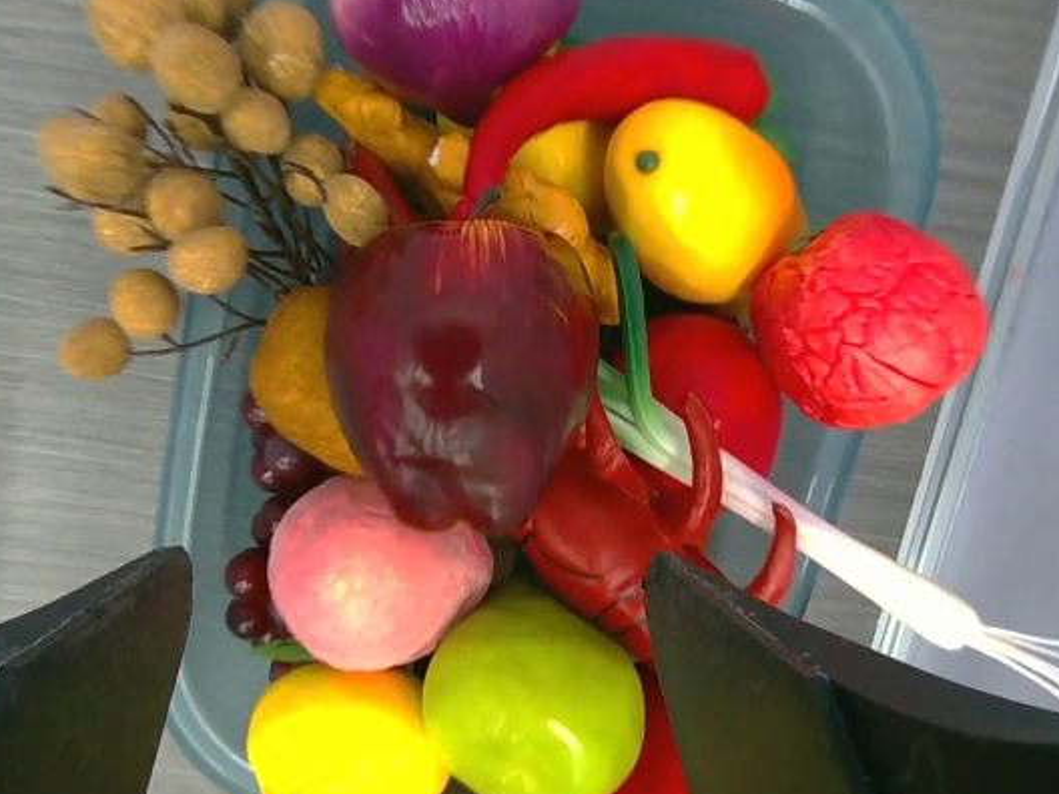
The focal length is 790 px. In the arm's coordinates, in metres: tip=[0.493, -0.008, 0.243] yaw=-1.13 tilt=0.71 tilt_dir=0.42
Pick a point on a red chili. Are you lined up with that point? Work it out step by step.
Red chili: pixel (606, 79)
Going straight down, the gripper lands at: (413, 503)
Offset right in the image ≈ 0.062 m
Offset up in the image ≈ 0.127 m
Image right, in the arm's axes = (cos(yaw), sin(yaw)) = (cos(-1.13), sin(-1.13)) = (0.427, -0.904)
Image up, in the arm's axes = (-sin(yaw), cos(yaw)) = (0.904, 0.427)
Move = offset right · image right + offset up · image up = 0.062 · (0.427, -0.904) + 0.127 · (0.904, 0.427) = (0.141, -0.002) m
Target = tip + move = (0.493, -0.008) + (0.141, -0.002) = (0.634, -0.010) m
Length of the move = √(0.141² + (-0.002)²) = 0.141 m
Lined up (within 0.02 m)? 0.141 ≥ 0.02, so no
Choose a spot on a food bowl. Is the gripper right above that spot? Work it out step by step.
Food bowl: pixel (855, 115)
Going straight down, the gripper lands at: (413, 503)
Offset right in the image ≈ 0.163 m
Offset up in the image ≈ 0.127 m
Image right, in the arm's axes = (cos(yaw), sin(yaw)) = (cos(-1.13), sin(-1.13)) = (0.427, -0.904)
Image up, in the arm's axes = (-sin(yaw), cos(yaw)) = (0.904, 0.427)
Move = offset right · image right + offset up · image up = 0.163 · (0.427, -0.904) + 0.127 · (0.904, 0.427) = (0.184, -0.093) m
Target = tip + move = (0.493, -0.008) + (0.184, -0.093) = (0.677, -0.101) m
Length of the move = √(0.184² + (-0.093)²) = 0.206 m
Lined up (within 0.02 m)? 0.206 ≥ 0.02, so no
